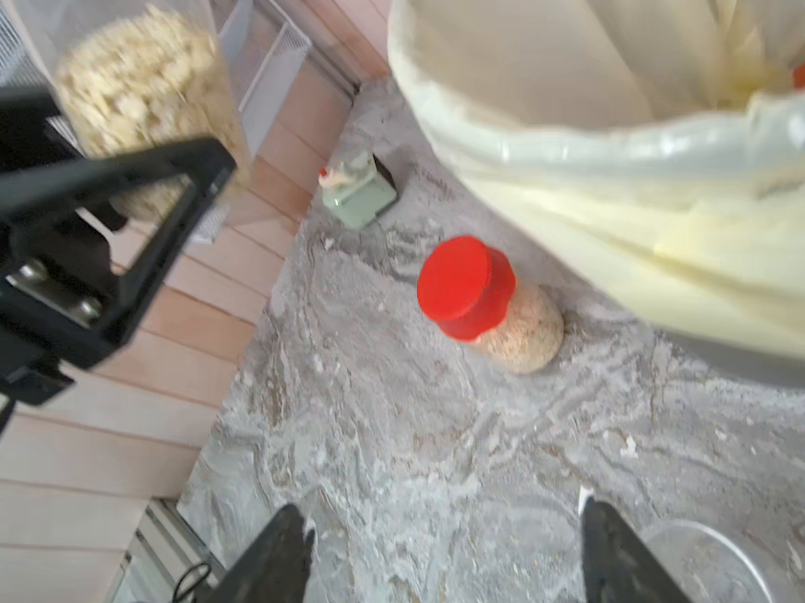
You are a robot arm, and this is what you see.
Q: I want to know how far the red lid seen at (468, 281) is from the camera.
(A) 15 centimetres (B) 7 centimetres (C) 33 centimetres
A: C
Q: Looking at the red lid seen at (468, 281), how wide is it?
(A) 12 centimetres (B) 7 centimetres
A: B
